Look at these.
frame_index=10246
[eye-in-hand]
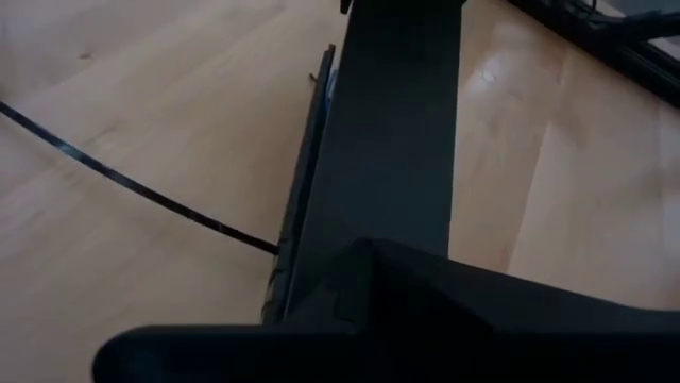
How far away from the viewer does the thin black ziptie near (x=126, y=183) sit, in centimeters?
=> Approx. 18.9 cm
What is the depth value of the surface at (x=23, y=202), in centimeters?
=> Approx. 17.0 cm
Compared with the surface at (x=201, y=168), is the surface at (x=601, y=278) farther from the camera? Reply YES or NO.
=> YES
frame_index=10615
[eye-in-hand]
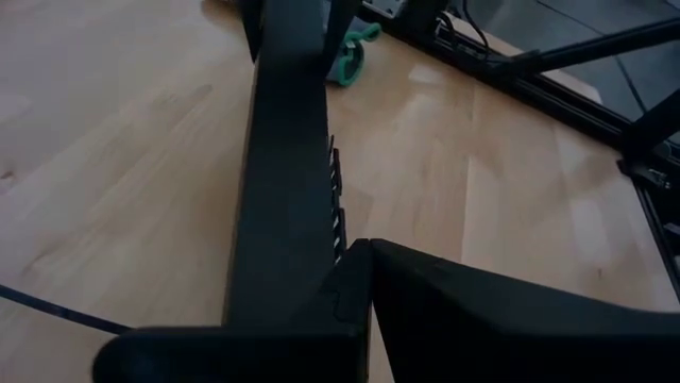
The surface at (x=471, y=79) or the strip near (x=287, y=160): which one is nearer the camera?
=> The strip near (x=287, y=160)
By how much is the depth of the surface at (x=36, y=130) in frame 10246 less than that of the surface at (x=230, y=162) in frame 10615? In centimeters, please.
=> 8.1 cm
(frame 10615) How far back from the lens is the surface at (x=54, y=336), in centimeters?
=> Approx. 17.1 cm
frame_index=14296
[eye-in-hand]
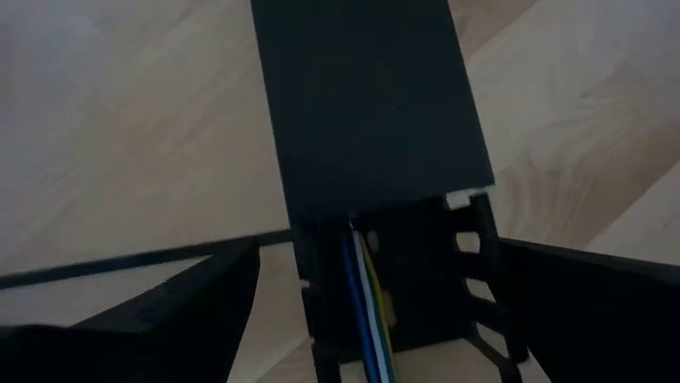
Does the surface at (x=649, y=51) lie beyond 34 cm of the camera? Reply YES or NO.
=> NO
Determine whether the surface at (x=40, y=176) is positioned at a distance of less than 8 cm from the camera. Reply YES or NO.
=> NO
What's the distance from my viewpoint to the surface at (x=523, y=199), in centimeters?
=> Approx. 13.5 cm
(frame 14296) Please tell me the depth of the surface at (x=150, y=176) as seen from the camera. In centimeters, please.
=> Approx. 13.1 cm
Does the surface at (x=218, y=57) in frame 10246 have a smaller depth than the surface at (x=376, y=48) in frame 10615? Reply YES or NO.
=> YES
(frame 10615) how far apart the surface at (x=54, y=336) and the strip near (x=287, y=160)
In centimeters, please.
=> Approx. 14.7 cm
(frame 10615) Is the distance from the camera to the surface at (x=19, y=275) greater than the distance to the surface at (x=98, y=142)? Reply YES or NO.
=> NO
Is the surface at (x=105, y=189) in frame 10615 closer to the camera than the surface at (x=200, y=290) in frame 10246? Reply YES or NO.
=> NO
